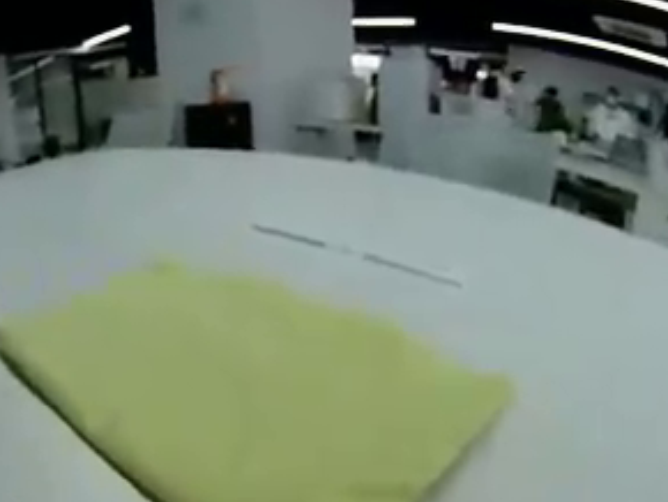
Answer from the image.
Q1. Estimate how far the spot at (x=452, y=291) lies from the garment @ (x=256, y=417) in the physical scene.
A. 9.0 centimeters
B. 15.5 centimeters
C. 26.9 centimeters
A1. C. 26.9 centimeters

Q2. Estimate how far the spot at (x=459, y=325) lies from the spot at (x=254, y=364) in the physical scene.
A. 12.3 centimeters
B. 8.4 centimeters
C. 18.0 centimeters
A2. C. 18.0 centimeters

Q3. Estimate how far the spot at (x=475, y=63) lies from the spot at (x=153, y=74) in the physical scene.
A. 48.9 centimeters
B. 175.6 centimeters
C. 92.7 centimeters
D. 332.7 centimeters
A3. D. 332.7 centimeters

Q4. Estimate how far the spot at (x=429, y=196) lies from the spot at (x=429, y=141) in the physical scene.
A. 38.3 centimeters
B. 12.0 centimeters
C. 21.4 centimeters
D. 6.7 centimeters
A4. A. 38.3 centimeters

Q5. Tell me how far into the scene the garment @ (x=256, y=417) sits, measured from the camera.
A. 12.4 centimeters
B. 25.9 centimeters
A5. B. 25.9 centimeters

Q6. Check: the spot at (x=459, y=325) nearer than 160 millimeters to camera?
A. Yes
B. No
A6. B. No

